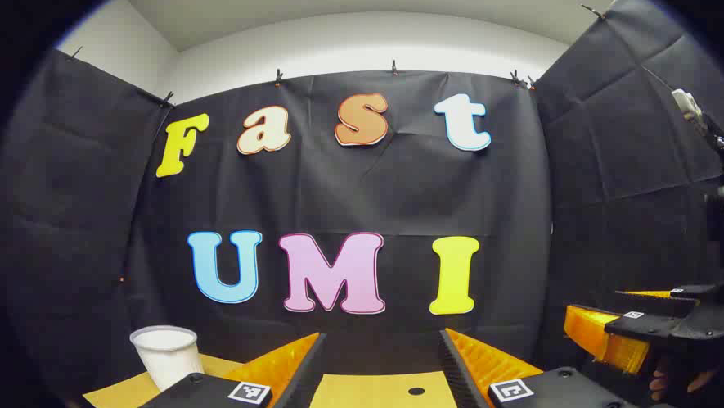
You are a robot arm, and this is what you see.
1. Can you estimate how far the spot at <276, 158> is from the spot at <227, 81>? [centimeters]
That's roughly 67.5 centimeters.
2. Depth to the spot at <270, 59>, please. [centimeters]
107.4 centimeters.
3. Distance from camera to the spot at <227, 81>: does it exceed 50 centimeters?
Yep
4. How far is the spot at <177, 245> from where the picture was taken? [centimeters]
Approximately 85.0 centimeters.
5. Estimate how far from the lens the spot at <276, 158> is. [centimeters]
Looks like 88.7 centimeters.
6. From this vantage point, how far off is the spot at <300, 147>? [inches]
It's 34.8 inches away.
